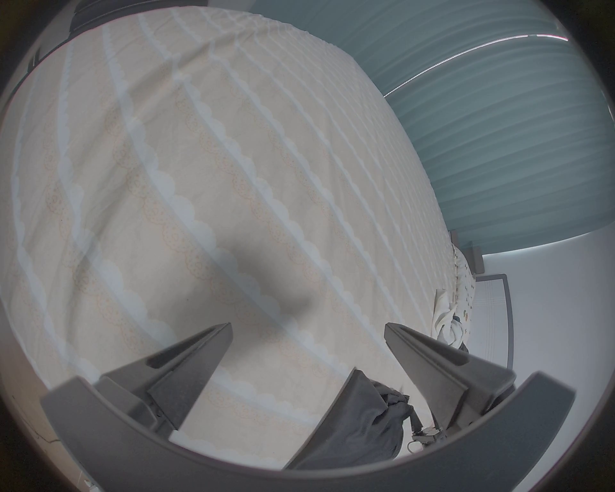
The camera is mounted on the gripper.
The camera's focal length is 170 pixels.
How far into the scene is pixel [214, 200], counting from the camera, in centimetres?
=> Approximately 13.2 centimetres.
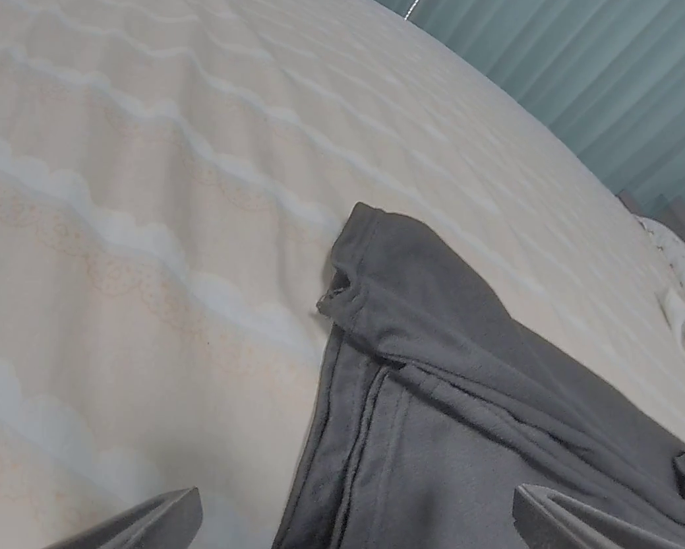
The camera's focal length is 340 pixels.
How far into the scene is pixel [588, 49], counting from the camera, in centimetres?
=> Approximately 109.6 centimetres.
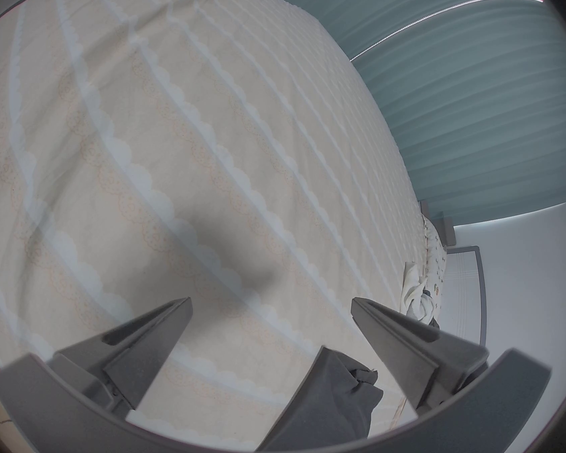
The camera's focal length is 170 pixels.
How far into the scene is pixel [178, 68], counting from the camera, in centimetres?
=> Approximately 12.3 centimetres.
